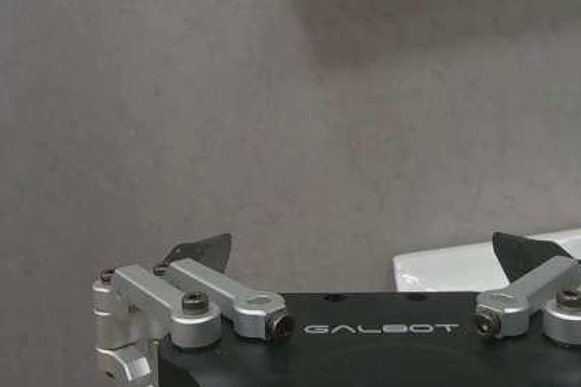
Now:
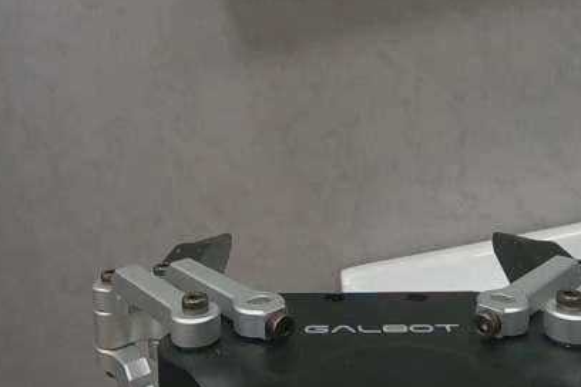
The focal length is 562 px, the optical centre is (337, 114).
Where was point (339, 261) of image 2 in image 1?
[393, 248]
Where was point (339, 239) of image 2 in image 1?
[393, 230]
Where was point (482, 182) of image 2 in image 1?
[519, 186]
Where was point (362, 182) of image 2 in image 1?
[414, 182]
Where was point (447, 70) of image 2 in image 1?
[492, 87]
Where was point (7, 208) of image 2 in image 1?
[116, 192]
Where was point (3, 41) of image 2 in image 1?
[120, 54]
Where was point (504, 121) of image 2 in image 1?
[541, 133]
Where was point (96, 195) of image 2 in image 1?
[189, 184]
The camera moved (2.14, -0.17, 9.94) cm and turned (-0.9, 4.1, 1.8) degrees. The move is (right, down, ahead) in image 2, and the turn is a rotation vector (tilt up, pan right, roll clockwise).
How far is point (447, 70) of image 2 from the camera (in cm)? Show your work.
Same point in image 1: (492, 87)
Lens distortion: small
Corrected for the turn = (492, 87) rotated by (0.9, -4.1, -1.8) degrees = (449, 75)
Disparity in y = 75 − 70 = 5 px, too small to triangulate
Depth ≈ 56.5 cm
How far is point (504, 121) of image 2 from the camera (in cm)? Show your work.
Same point in image 1: (541, 133)
Lens distortion: small
Corrected for the turn = (541, 133) rotated by (0.9, -4.1, -1.8) degrees = (497, 118)
Disparity in x = 497 − 504 = -7 px, too small to triangulate
Depth ≈ 57.5 cm
